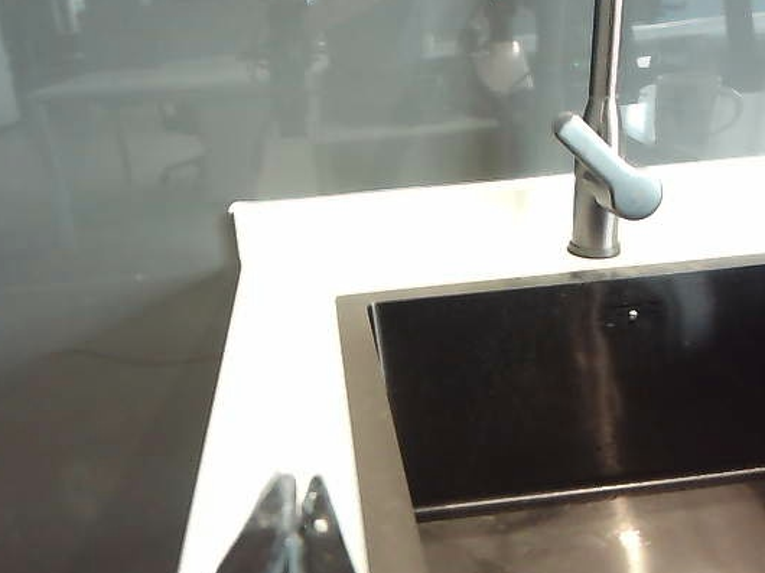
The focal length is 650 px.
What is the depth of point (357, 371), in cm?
41.1
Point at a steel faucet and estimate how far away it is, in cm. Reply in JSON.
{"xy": [612, 189], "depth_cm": 52.1}
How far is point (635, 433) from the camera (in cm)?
57.7
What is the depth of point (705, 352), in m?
0.56
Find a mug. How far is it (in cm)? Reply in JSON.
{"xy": [686, 95], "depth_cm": 64.8}
